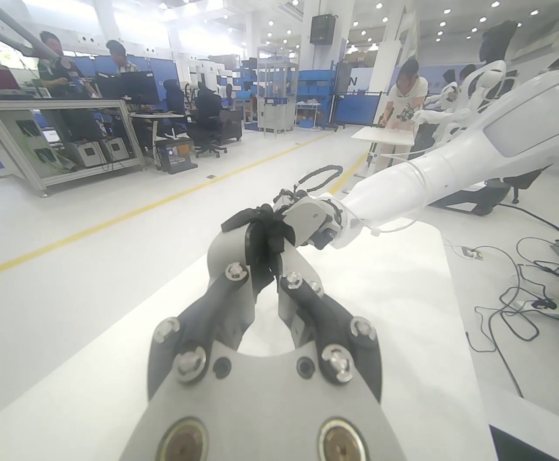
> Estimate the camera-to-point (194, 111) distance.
132.0 inches
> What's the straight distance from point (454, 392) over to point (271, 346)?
11.5 inches
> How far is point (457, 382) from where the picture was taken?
12.4 inches
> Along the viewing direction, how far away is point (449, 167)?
12.1 inches
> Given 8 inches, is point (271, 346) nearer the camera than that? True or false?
false
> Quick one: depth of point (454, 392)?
12.0 inches
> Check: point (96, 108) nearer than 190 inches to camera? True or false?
true
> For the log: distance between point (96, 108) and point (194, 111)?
55.2 inches
